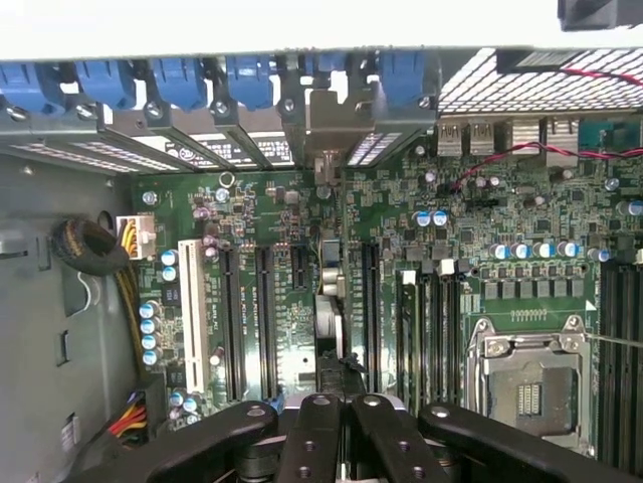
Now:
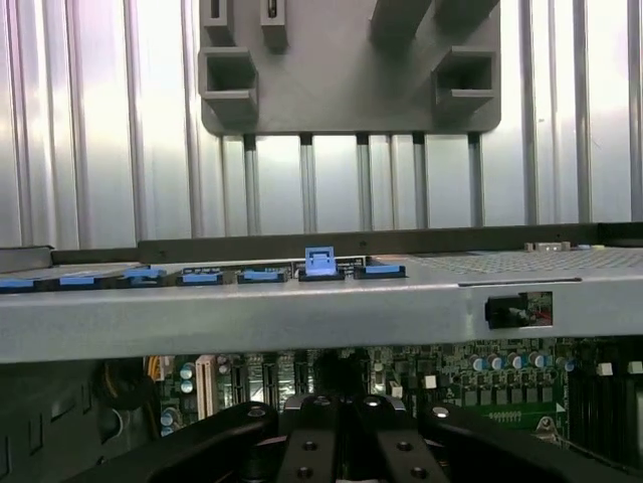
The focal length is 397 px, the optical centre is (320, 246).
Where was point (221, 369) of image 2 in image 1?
[208, 252]
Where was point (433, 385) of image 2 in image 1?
[450, 271]
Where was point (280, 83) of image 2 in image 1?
out of view
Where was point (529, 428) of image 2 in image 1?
[555, 328]
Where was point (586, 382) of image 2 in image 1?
[622, 272]
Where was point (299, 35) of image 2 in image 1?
out of view
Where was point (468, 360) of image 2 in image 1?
[489, 250]
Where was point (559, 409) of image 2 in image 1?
[589, 307]
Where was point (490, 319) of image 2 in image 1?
[566, 16]
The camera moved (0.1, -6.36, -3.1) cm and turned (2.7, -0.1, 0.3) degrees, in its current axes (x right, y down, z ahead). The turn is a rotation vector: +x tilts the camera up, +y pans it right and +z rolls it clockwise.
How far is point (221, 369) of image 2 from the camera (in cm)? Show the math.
Match in image 1: (208, 252)
Lens distortion: small
Corrected for the turn = (208, 252) rotated by (-2.7, 0.1, -0.3) degrees = (209, 271)
Parallax in y = 271 − 369 = -98 px
Pixels from centre = 271 − 246 = 25 px
Depth = (focal length × move down − pixels from centre × move ahead) / parallax = (397 × (-6.36) − 25 × (-3.1)) / (-98) = (-2524.92 − (-77.5)) / (-98) = -2447.42 / (-98) = 25.0 cm
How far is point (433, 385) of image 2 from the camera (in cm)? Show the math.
Match in image 1: (450, 271)
Lens distortion: small
Corrected for the turn = (450, 271) rotated by (-2.7, 0.1, -0.3) degrees = (451, 289)
Parallax in y = 289 − 385 = -96 px
Pixels from centre = 289 − 246 = 43 px
Depth = (focal length × move down − pixels from centre × move ahead) / parallax = (397 × (-6.36) − 43 × (-3.1)) / (-96) = (-2524.92 − (-133.3)) / (-96) = -2391.62 / (-96) = 24.9 cm
